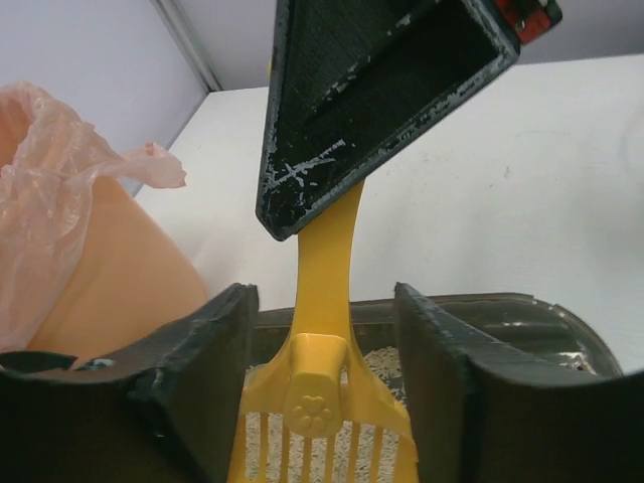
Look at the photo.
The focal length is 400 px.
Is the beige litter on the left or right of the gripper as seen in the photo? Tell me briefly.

Pretty sure it's right.

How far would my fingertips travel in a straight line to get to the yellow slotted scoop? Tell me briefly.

It measures 1.4 inches.

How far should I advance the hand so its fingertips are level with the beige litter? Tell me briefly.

That'd be 2.1 inches.

